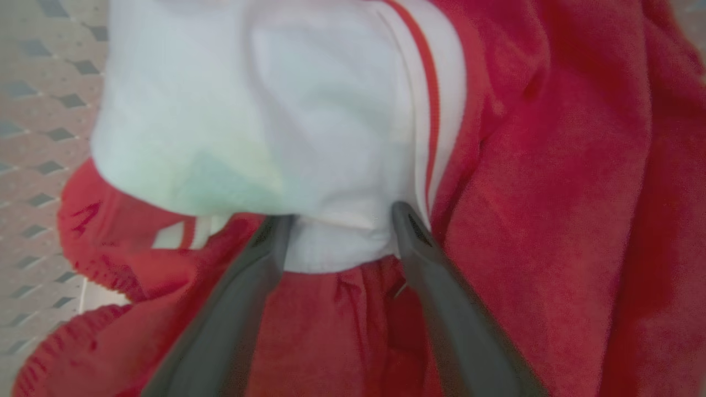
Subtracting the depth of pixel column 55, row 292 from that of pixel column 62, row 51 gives -3 cm.
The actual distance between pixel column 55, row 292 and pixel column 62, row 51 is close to 11 cm.
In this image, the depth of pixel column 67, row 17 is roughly 8 cm.
